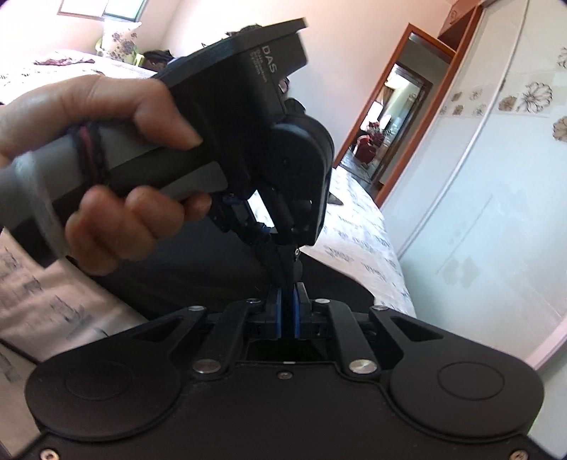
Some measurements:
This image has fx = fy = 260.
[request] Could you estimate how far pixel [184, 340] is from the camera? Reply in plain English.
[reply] Its depth is about 6.7 centimeters.
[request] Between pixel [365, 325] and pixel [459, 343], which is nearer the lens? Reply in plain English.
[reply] Pixel [459, 343] is the nearer one.
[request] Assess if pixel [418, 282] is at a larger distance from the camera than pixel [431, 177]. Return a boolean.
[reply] False
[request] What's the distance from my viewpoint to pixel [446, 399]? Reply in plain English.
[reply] That's 4.0 centimeters.
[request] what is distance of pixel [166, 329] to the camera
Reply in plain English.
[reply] 7.4 centimeters, roughly.
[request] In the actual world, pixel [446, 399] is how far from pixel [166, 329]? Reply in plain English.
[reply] ~8.1 centimeters
